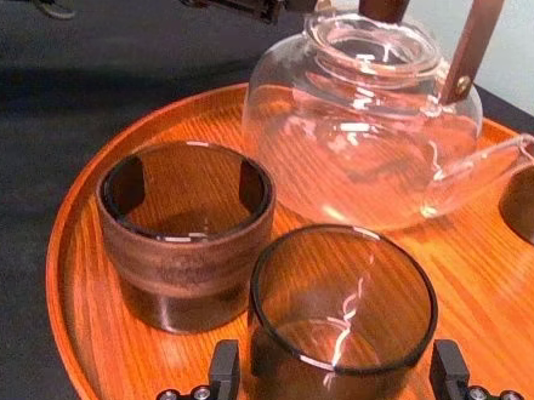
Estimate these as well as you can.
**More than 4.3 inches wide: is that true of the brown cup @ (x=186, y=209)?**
No

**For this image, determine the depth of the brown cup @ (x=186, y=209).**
About 23.8 centimetres from the camera.

